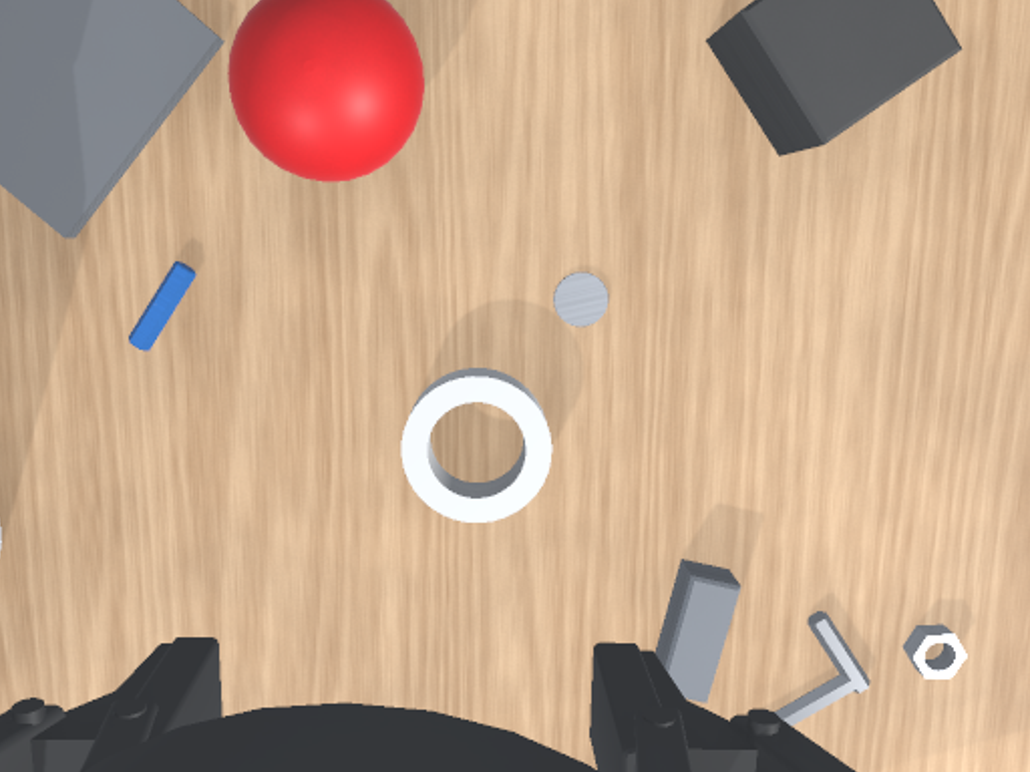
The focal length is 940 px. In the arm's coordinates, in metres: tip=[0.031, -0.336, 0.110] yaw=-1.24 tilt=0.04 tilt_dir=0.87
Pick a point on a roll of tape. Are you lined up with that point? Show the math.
Roll of tape: at (459, 491)
Spot straight below the gripper: (445, 462)
Offset right in the picture: about 0.005 m
Offset up in the picture: about -0.006 m
Picture right, in the arm's axes = (cos(yaw), sin(yaw)) = (cos(-1.24), sin(-1.24)) = (0.325, -0.946)
Picture up, in the arm's axes = (-sin(yaw), cos(yaw)) = (0.946, 0.325)
Move = offset right * picture right + offset up * picture up = 0.005 * (0.325, -0.946) + (-0.006) * (0.946, 0.325) = (-0.004, -0.007) m
Target = tip + move = (0.031, -0.336) + (-0.004, -0.007) = (0.027, -0.343) m
Length of the move = sqrt((-0.004)^2 + (-0.007)^2) = 0.008 m
Lined up (within 0.02 m)? 0.008 < 0.02, so yes
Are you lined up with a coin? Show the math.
Coin: at (580, 298)
Spot straight below the gripper: (445, 462)
Offset right in the picture: about 0.044 m
Offset up in the picture: about 0.057 m
Picture right, in the arm's axes = (cos(yaw), sin(yaw)) = (cos(-1.24), sin(-1.24)) = (0.325, -0.946)
Picture up, in the arm's axes = (-sin(yaw), cos(yaw)) = (0.946, 0.325)
Move = offset right * picture right + offset up * picture up = 0.044 * (0.325, -0.946) + 0.057 * (0.946, 0.325) = (0.068, -0.023) m
Target = tip + move = (0.031, -0.336) + (0.068, -0.023) = (0.099, -0.359) m
Length of the move = sqrt(0.068^2 + (-0.023)^2) = 0.072 m
Lined up (within 0.02 m)? 0.072 >= 0.02, so no
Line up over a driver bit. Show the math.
Driver bit: at (161, 306)
Spot straight below the gripper: (445, 462)
Offset right in the picture: about -0.094 m
Offset up in the picture: about 0.053 m
Picture right, in the arm's axes = (cos(yaw), sin(yaw)) = (cos(-1.24), sin(-1.24)) = (0.325, -0.946)
Picture up, in the arm's axes = (-sin(yaw), cos(yaw)) = (0.946, 0.325)
Move = offset right * picture right + offset up * picture up = -0.094 * (0.325, -0.946) + 0.053 * (0.946, 0.325) = (0.020, 0.106) m
Target = tip + move = (0.031, -0.336) + (0.020, 0.106) = (0.051, -0.230) m
Length of the move = sqrt(0.020^2 + 0.106^2) = 0.108 m
Lined up already (within 0.02 m)? 0.108 >= 0.02, so no
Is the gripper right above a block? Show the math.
Block: at (697, 626)
Spot straight below the gripper: (445, 462)
Offset right in the picture: about 0.085 m
Offset up in the picture: about -0.050 m
Picture right, in the arm's axes = (cos(yaw), sin(yaw)) = (cos(-1.24), sin(-1.24)) = (0.325, -0.946)
Picture up, in the arm's axes = (-sin(yaw), cos(yaw)) = (0.946, 0.325)
Move = offset right * picture right + offset up * picture up = 0.085 * (0.325, -0.946) + (-0.050) * (0.946, 0.325) = (-0.020, -0.097) m
Target = tip + move = (0.031, -0.336) + (-0.020, -0.097) = (0.011, -0.433) m
Length of the move = sqrt((-0.020)^2 + (-0.097)^2) = 0.099 m
Lined up (within 0.02 m)? 0.099 >= 0.02, so no
